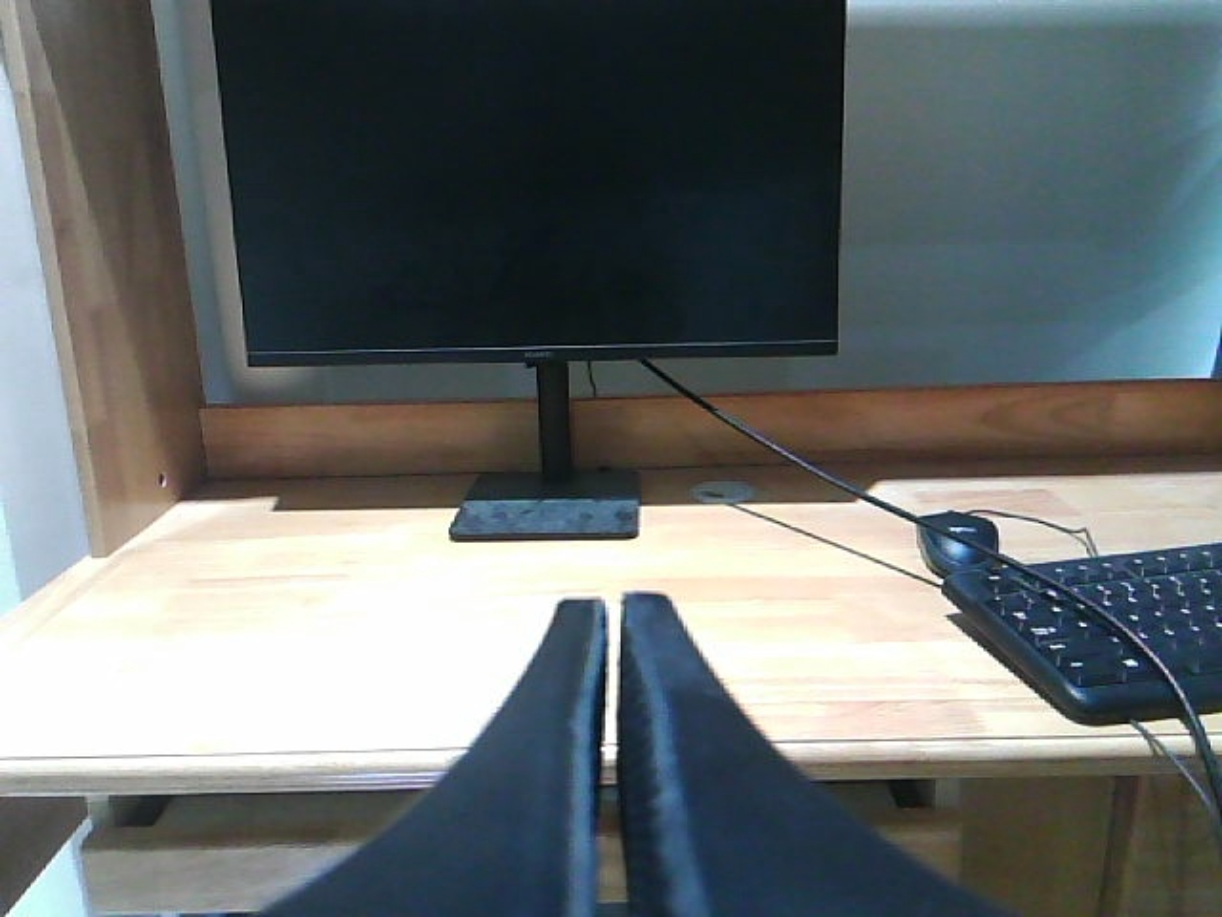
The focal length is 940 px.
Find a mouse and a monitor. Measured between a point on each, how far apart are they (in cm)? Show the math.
Mouse: at (955, 549), depth ~ 77.9 cm
Monitor: at (527, 182), depth ~ 84.9 cm
Offset across the image ~ 48.3 cm
Depth offset = 84.9 - 77.9 = 7.0 cm
Straight-line distance = sqrt(offset across the image**2 + depth offset**2) = sqrt(48.3**2 + 7.0**2) = 48.8 cm
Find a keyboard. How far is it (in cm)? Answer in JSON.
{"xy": [1106, 621], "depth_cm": 62.5}
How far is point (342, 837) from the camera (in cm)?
58.2
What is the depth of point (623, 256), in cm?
86.7
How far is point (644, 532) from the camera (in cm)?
86.8
